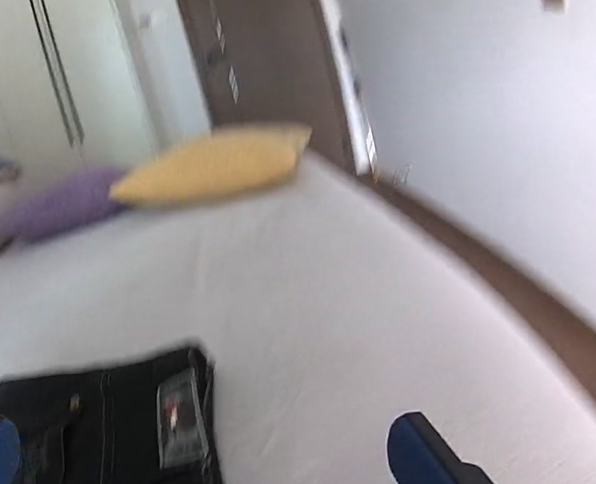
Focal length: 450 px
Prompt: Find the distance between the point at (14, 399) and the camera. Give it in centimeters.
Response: Its depth is about 33.8 centimeters.

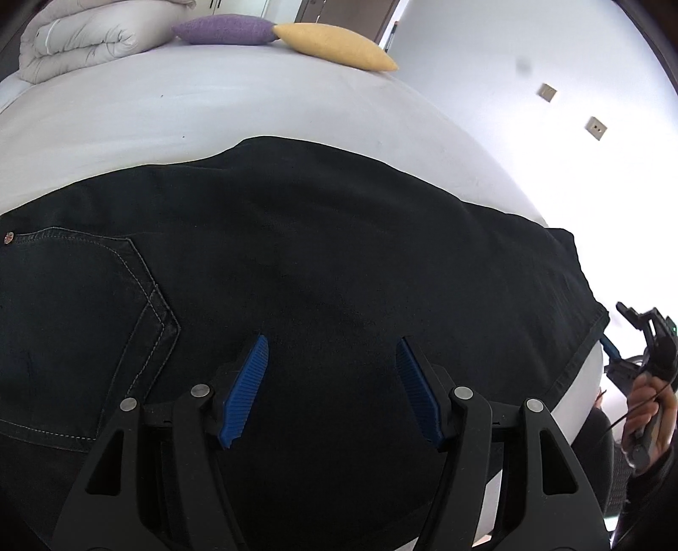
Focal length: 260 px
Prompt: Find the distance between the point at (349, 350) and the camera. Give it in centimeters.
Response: Its depth is about 13.5 centimeters.

